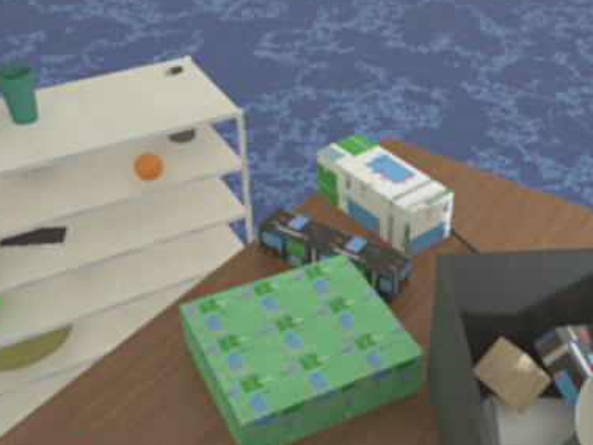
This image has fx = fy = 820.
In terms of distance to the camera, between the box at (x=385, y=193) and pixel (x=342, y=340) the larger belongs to the box at (x=385, y=193).
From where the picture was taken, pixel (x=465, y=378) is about 654 mm away.
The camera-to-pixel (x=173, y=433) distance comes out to 834 mm.
